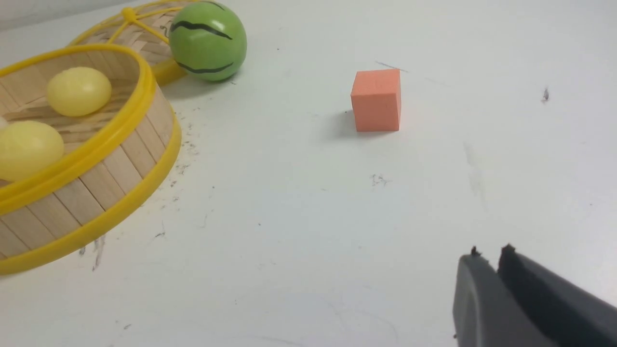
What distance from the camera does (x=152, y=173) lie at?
13.77 inches

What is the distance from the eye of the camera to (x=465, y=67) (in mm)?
391

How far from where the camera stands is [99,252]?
12.49 inches

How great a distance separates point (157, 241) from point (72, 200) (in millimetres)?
64

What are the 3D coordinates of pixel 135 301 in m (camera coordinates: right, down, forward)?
(-0.116, 0.077, 0.279)

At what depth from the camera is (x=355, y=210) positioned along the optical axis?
0.973 ft

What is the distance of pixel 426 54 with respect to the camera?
1.378ft

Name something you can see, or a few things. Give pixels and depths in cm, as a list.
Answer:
- basket (96, 192): 31.3 cm

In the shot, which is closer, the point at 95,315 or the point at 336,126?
the point at 95,315

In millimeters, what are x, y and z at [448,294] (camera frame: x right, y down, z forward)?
(71, 62, 240)

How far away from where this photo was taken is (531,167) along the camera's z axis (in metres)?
0.293

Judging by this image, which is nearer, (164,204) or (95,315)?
(95,315)

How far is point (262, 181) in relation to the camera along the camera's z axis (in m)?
0.337

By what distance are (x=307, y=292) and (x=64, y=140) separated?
27.1 centimetres

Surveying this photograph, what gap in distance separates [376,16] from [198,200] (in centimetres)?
30.3

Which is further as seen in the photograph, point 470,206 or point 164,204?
point 164,204

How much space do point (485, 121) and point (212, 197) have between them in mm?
217

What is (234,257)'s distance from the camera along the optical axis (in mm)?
288
